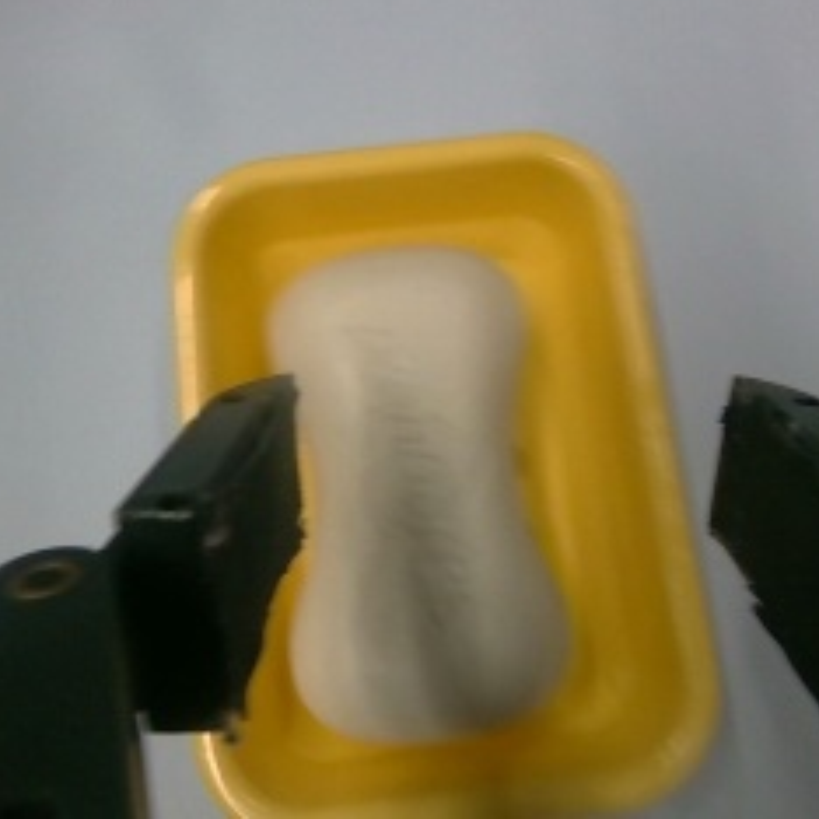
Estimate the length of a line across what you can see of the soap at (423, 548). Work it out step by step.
Actual size: about 8.9 cm
Edge pixels: (404, 249), (436, 741)
Size in pixels = sqrt((436 - 404)^2 + (741 - 249)^2) = 493 px
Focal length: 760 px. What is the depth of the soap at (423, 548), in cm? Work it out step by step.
Depth = focal length * actual size / size in pixels = 760 * 8.9 / 493 = 13.7 cm
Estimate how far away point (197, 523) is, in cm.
6.9
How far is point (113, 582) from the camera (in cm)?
6.8
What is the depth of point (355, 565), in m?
0.133
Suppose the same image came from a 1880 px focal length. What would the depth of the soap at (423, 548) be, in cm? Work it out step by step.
Depth = focal length * actual size / size in pixels = 1880 * 8.9 / 493 = 33.9 cm
